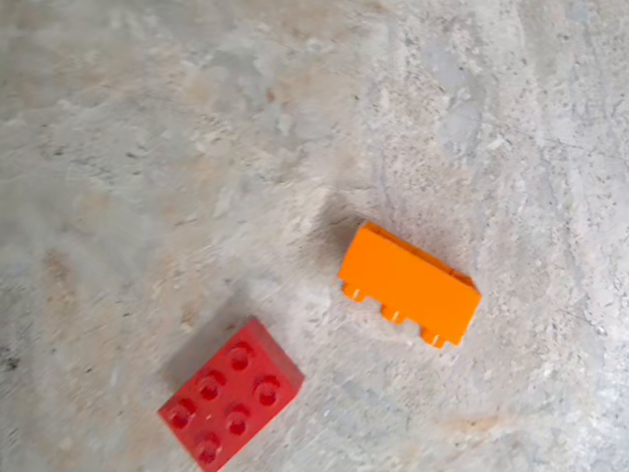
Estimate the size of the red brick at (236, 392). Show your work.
Physical size ≈ 5.1 cm
Edge pixels: (181, 445), (281, 350)
Size in pixels = √((281 − 181)² + (445 − 350)²) = 138 px
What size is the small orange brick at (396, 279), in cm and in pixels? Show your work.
Physical size ≈ 4.9 cm
Edge pixels: (347, 252), (470, 322)
Size in pixels = √((470 − 347)² + (322 − 252)²) = 142 px
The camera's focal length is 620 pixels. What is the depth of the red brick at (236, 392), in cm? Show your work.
Depth = focal length × physical size ÷ size in pixels = 620 × 5.1 ÷ 138 = 22.9 cm
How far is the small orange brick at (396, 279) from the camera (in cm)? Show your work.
Depth = focal length × physical size ÷ size in pixels = 620 × 4.9 ÷ 142 = 21.4 cm
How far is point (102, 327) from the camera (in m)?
0.26
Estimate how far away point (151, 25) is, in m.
0.26
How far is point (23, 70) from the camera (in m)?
0.27
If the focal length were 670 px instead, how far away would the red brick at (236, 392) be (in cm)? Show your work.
Depth = focal length × physical size ÷ size in pixels = 670 × 5.1 ÷ 138 = 24.8 cm
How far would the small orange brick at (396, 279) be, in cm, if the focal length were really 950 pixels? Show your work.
Depth = focal length × physical size ÷ size in pixels = 950 × 4.9 ÷ 142 = 32.8 cm
